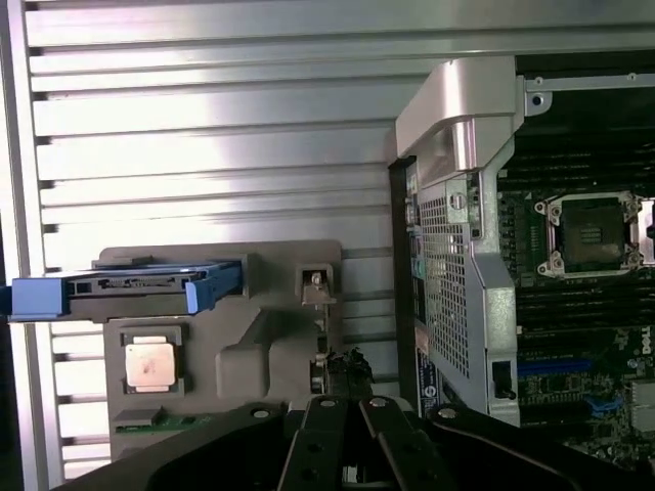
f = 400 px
> Which object has the greater depth, pixel <317, 293> or pixel <441, 21>?
Pixel <441, 21>.
> How far into the scene is pixel <197, 101>, counting from the camera?
Approximately 0.367 m.
> pixel <519, 196> further than 0.2 m from cam
Yes.
> What is the true 3D distance from pixel <317, 293> to pixel <400, 420>?
Approximately 0.152 m.
> Which one is farther, camera-wise: pixel <533, 98> or pixel <541, 171>?
Pixel <541, 171>.
> Range to pixel <400, 420>?
Approximately 0.100 m.
